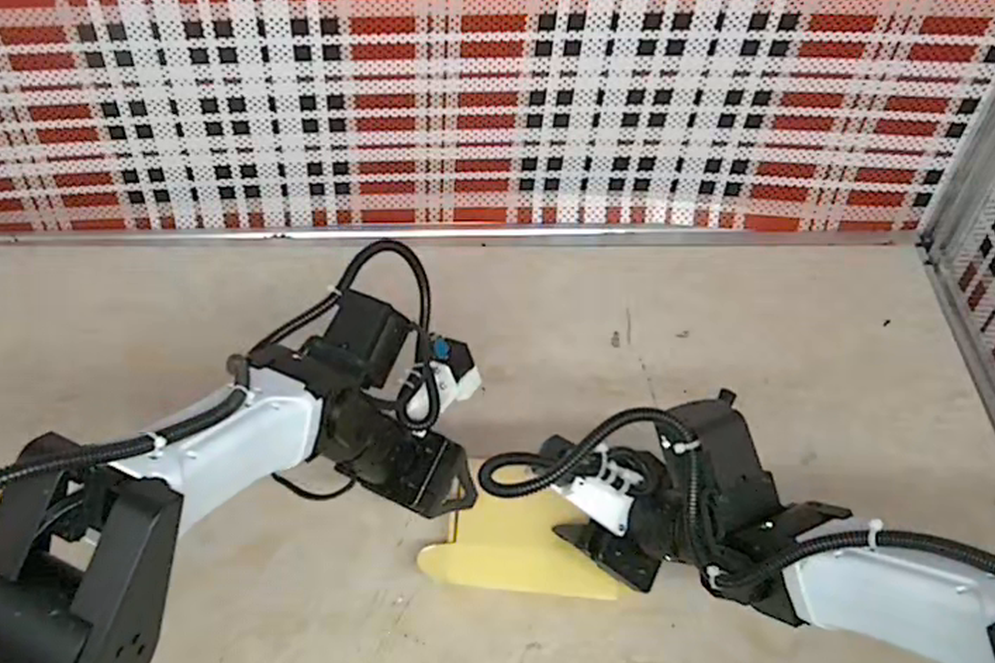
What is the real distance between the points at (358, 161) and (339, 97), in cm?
9.4
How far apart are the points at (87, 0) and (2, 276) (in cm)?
35.7
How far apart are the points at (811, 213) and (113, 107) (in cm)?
83.3
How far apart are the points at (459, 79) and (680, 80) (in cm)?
24.2
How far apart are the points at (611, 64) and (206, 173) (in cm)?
48.5
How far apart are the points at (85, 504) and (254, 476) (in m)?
0.122
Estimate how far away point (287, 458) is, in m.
0.691
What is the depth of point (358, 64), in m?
1.105
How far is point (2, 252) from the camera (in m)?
1.243
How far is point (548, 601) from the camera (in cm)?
93.3
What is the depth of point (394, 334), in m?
0.816
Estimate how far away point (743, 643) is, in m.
0.914
